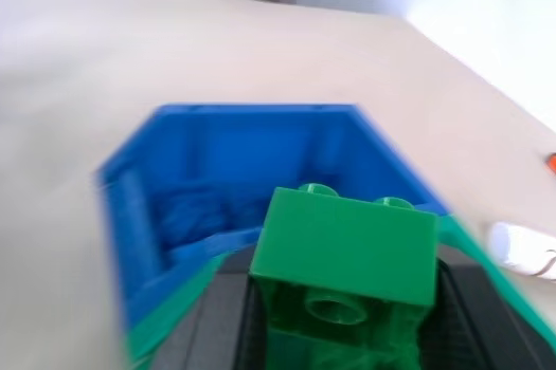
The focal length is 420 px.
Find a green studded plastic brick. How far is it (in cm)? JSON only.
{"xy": [343, 245], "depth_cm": 7.6}
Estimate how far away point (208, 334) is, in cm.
6.2
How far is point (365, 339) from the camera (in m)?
0.087
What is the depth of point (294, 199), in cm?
8.1
